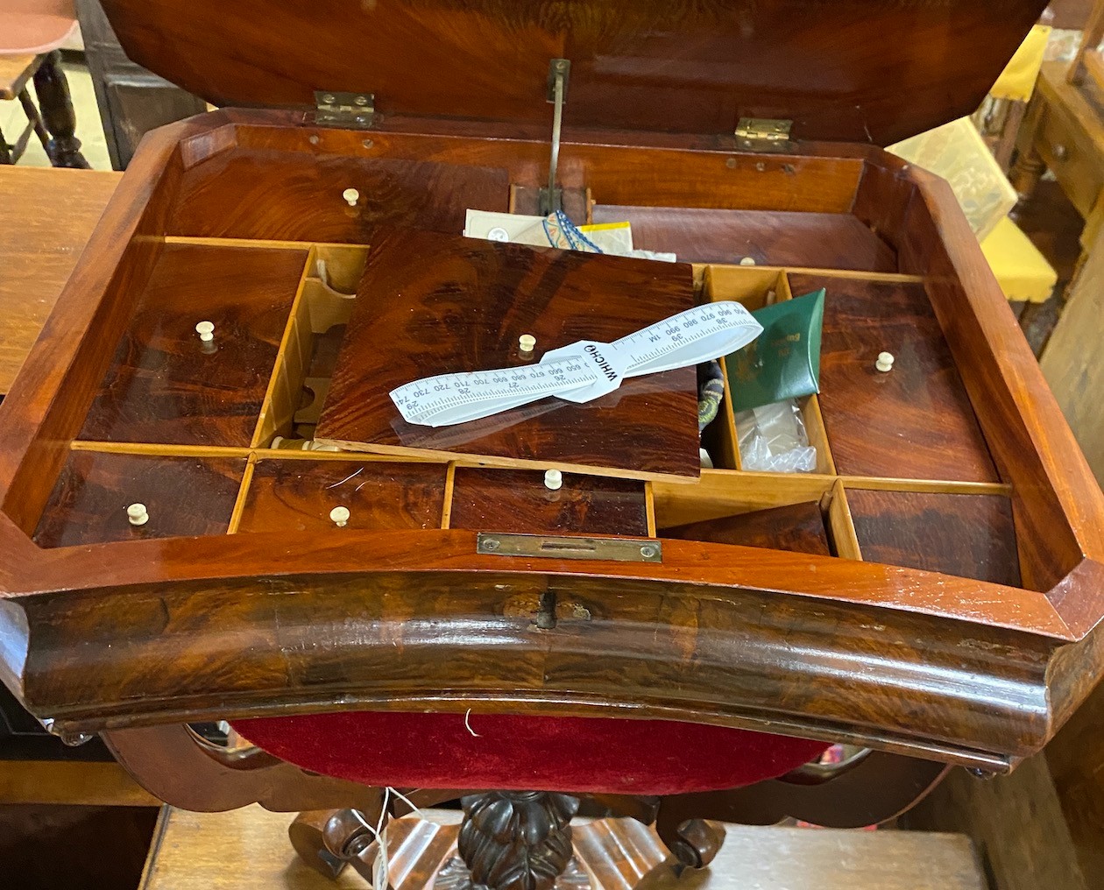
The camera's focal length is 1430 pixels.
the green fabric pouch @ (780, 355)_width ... 5.2 centimetres
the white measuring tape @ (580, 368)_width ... 3.0 centimetres
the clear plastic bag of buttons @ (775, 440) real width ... 5.1 centimetres
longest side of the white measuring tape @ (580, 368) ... 18.9 centimetres
